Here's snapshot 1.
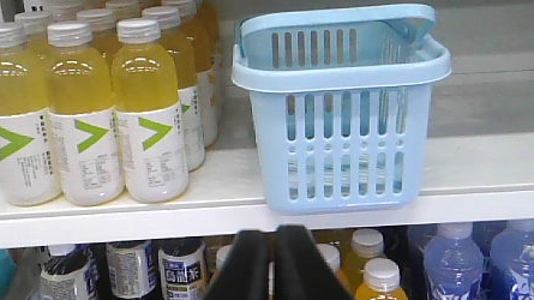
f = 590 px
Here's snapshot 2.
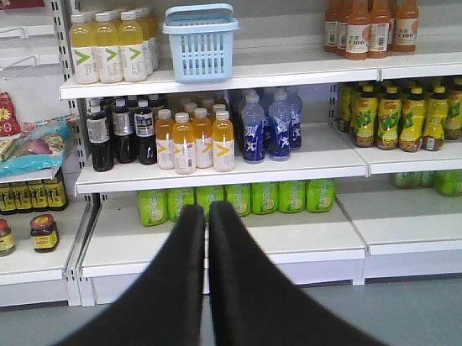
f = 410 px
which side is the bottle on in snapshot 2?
left

